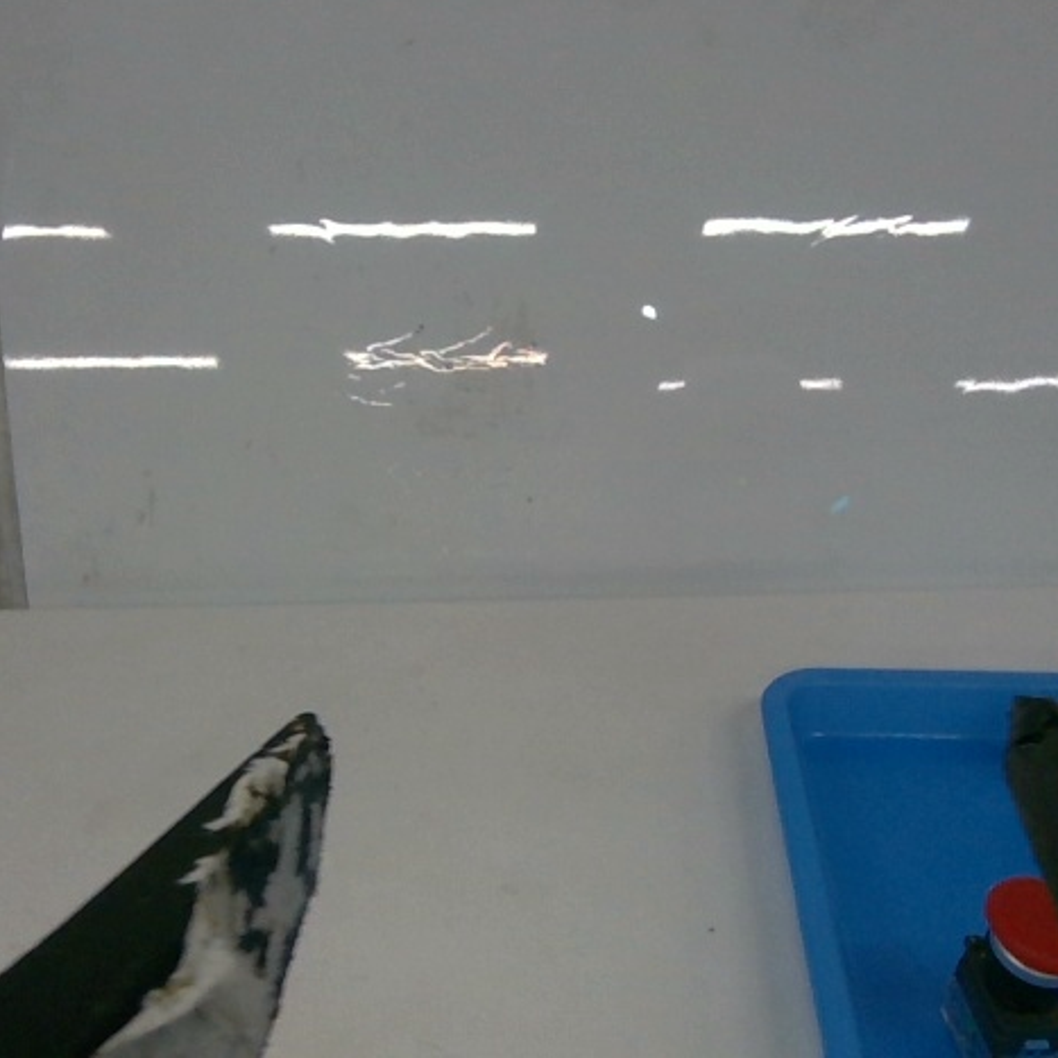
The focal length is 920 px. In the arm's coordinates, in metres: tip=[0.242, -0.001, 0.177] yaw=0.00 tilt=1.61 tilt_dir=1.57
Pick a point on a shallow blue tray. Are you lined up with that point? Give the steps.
Shallow blue tray: pixel (848, 830)
Going straight down, the gripper lands: below the image
Error right in the image: about 0.111 m
Error up in the image: about 0.244 m
Image right, in the arm's axes = (cos(yaw), sin(yaw)) = (cos(0.00), sin(0.00)) = (1.000, 0.000)
Image up, in the arm's axes = (-sin(yaw), cos(yaw)) = (0.000, 1.000)
Move = error right * image right + error up * image up = 0.111 * (1.000, 0.000) + 0.244 * (0.000, 1.000) = (0.111, 0.244) m
New position = tip + move = (0.242, -0.001) + (0.111, 0.244) = (0.353, 0.243) m
Distance to move = sqrt(0.111^2 + 0.244^2) = 0.268 m
Lined up (within 0.02 m)? 0.268 >= 0.02, so no
